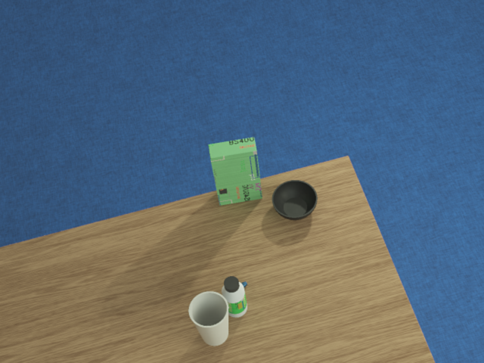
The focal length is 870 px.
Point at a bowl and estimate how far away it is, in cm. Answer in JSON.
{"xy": [294, 200], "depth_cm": 190.7}
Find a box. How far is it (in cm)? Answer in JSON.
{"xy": [236, 171], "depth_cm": 182.6}
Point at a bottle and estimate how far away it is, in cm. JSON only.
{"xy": [234, 296], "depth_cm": 169.7}
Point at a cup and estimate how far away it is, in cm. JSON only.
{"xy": [210, 314], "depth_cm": 173.5}
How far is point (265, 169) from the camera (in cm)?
281.2
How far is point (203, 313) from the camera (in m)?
1.72
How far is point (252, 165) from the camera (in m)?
1.82
